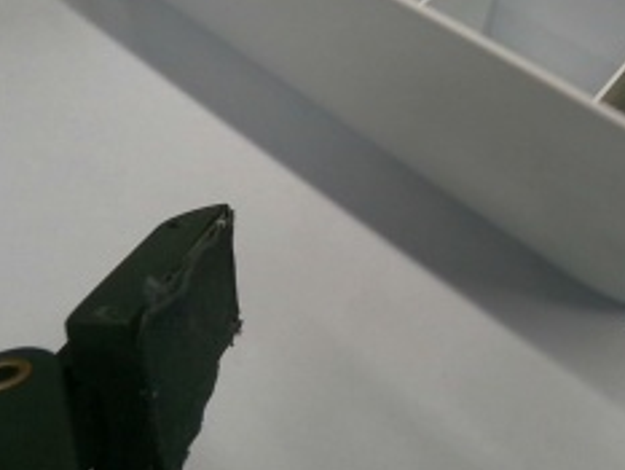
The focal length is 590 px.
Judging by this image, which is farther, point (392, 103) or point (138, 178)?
point (138, 178)

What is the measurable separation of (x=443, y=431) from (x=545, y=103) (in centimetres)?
9.6

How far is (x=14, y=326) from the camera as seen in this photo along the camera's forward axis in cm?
19.6

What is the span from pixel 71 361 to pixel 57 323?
5.35 inches

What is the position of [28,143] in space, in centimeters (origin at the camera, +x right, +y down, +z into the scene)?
(-10.6, -3.5, 23.3)

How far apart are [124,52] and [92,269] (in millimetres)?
103

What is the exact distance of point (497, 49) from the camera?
0.133 metres

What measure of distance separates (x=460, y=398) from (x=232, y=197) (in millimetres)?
104

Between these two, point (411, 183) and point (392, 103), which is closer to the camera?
point (392, 103)

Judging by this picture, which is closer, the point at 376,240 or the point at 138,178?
the point at 376,240

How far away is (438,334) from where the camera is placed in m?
0.182

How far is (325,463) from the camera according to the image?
167 mm

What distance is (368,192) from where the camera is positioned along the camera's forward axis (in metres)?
0.210

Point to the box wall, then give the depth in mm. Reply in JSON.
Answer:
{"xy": [462, 114], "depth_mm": 161}

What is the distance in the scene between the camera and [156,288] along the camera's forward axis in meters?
0.074

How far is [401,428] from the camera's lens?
17.0cm

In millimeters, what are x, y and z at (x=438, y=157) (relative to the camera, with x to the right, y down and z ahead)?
(42, -26, 188)

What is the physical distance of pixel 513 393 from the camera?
0.171 metres
